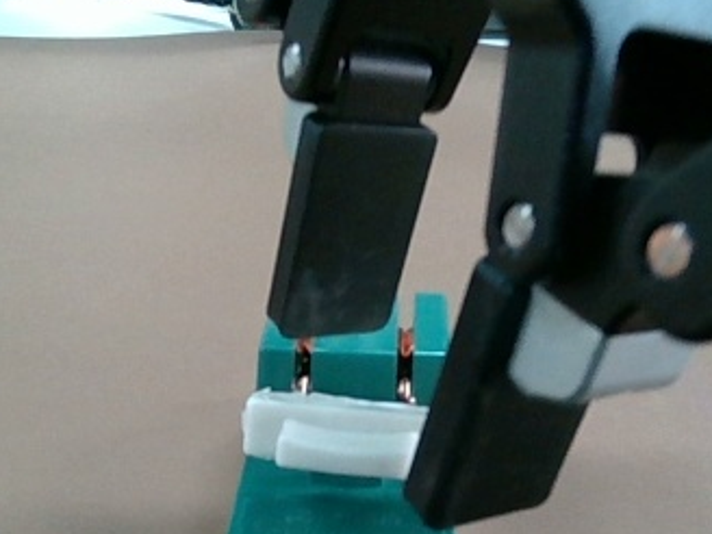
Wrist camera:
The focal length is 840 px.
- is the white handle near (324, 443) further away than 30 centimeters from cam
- Nope
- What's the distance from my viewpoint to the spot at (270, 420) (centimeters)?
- ~14.2 centimeters
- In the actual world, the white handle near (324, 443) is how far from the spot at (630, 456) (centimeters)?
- ~10.6 centimeters
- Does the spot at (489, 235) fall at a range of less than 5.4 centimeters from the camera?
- Nope
